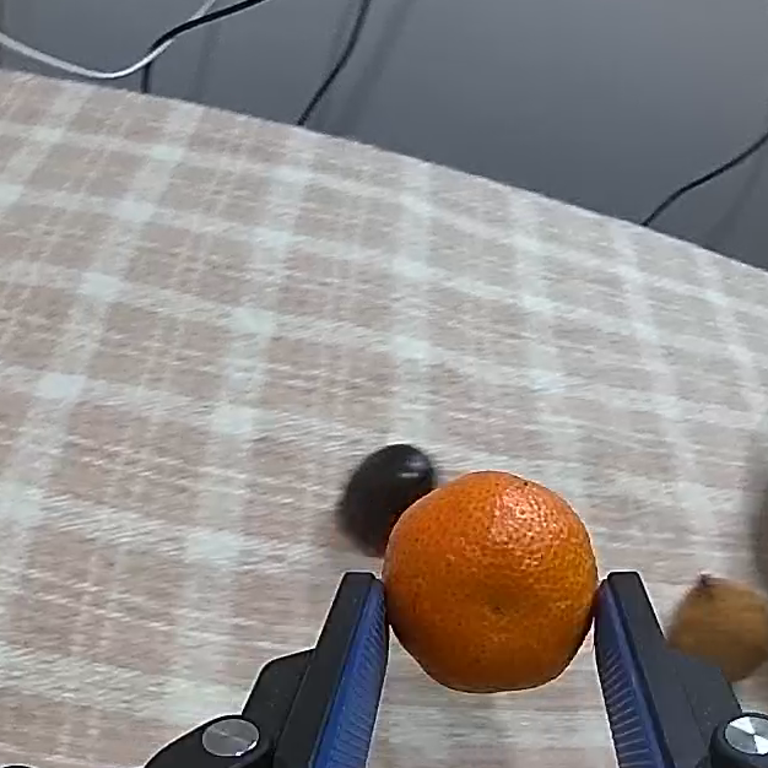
### Is the orange seen at column 488, row 579 narrow enough for the fingers, given they open to 0.02 metres?
nope

### Image-space vertical direction needed to move the orange seen at column 488, row 579 onto the checked cloth seen at column 16, row 383: up or down?
up

### in this photo, which way does the orange seen at column 488, row 579 have to slide to end up at the checked cloth seen at column 16, row 383: right or left?
left

### When the orange seen at column 488, row 579 is moved over to the checked cloth seen at column 16, row 383, does it end up farther from the camera or closer to it?
farther

